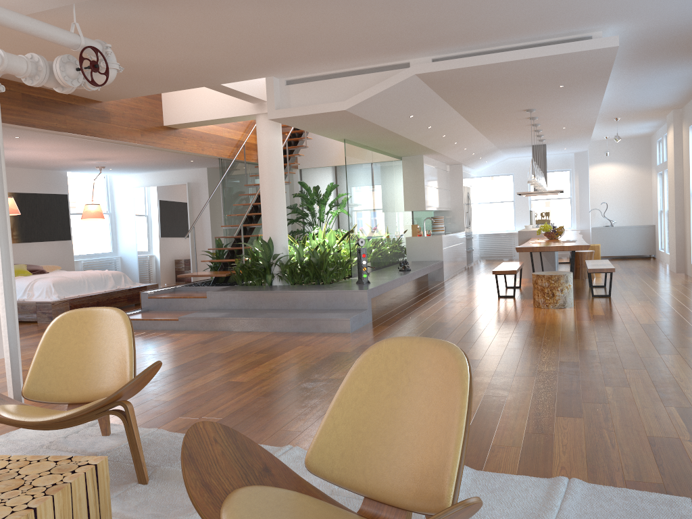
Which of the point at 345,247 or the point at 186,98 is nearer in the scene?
the point at 186,98

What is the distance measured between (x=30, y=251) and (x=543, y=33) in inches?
354

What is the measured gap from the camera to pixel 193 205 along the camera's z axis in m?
11.9

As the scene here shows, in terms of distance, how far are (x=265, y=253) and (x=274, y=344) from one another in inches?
84.5

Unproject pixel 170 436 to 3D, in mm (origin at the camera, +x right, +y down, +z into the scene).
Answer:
(-966, 973, 3301)

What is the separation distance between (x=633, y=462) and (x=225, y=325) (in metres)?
4.77

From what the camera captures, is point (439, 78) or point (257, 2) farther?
point (439, 78)

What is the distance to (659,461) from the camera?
2.66m

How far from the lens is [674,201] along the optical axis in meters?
9.95

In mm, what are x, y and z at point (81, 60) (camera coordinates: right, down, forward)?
(-1718, -1292, 3891)

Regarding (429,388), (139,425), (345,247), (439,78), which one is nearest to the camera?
(429,388)

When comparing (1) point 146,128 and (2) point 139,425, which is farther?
(1) point 146,128

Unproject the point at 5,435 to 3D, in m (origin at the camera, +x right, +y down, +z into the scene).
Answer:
(-1.96, 1.02, 3.46)

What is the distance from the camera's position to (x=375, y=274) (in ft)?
28.4

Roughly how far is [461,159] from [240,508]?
11.2 m

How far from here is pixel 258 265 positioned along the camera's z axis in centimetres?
788

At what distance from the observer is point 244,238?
29.8ft

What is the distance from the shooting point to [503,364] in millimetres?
4517

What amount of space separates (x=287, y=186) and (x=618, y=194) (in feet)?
25.1

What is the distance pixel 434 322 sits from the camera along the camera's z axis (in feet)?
21.4

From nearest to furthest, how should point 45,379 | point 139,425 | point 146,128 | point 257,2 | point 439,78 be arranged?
point 45,379, point 139,425, point 257,2, point 439,78, point 146,128

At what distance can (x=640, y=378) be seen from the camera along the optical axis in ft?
13.0

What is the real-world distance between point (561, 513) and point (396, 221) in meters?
8.35
